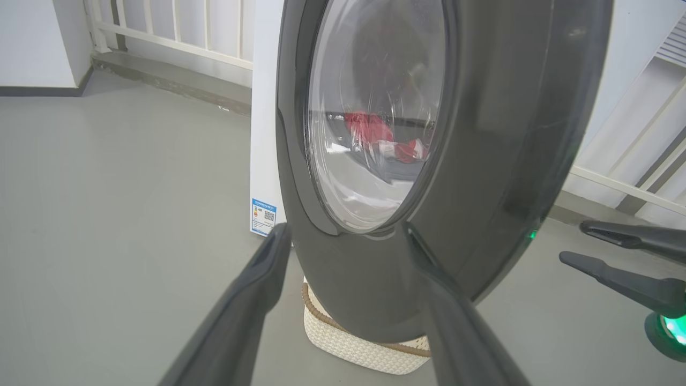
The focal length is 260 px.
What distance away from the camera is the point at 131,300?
51.0 cm

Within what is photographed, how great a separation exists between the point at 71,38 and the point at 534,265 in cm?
195.3

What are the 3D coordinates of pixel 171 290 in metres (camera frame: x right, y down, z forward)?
(-0.360, 0.219, 0.545)

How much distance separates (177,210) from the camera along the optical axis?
0.738 meters

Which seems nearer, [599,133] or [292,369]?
[292,369]

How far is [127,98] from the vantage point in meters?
1.145

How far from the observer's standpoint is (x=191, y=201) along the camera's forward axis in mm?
778

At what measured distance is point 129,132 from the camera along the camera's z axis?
0.960 metres

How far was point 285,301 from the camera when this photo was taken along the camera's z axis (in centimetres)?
57.6

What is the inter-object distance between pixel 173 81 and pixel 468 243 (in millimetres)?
1394

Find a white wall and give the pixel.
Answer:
[31,43]

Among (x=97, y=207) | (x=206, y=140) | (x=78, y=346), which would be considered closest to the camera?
(x=78, y=346)

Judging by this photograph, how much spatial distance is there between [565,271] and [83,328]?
131.1 centimetres

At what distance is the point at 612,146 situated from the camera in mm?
1120

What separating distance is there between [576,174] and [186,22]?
1848 mm

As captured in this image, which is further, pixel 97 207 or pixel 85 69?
pixel 85 69

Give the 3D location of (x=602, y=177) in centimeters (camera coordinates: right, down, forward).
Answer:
(121.4, -5.0, 116.4)

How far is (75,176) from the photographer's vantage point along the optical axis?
0.757m
